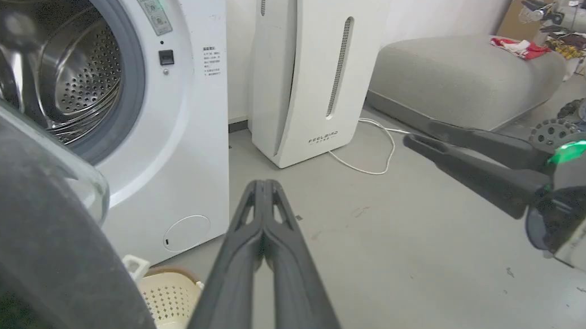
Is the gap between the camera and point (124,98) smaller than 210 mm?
No.
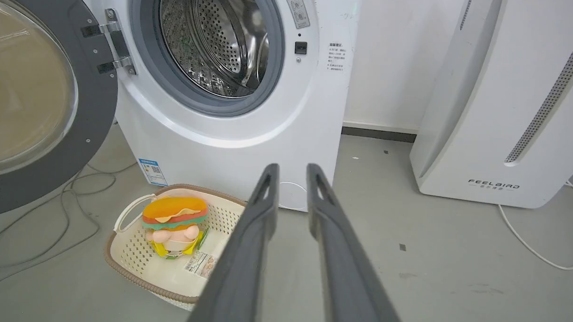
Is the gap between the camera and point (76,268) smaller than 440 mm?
No.
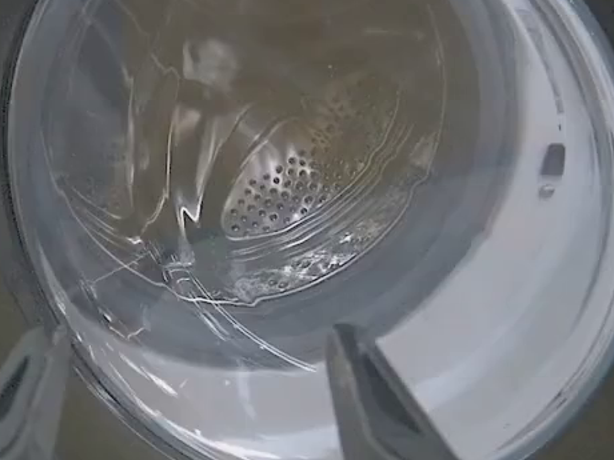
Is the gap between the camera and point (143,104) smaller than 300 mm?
No.
